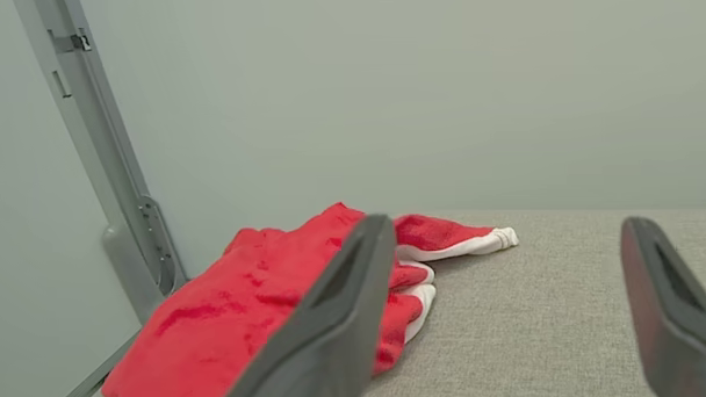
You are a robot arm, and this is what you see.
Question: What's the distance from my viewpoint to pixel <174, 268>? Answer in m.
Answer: 1.057 m

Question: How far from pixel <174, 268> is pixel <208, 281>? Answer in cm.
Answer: 72.2 cm

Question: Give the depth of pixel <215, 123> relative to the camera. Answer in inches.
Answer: 36.1 in

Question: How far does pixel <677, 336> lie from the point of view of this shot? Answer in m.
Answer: 0.074 m

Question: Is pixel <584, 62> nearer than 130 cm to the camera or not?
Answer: Yes

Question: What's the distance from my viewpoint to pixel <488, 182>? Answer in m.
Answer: 0.787 m

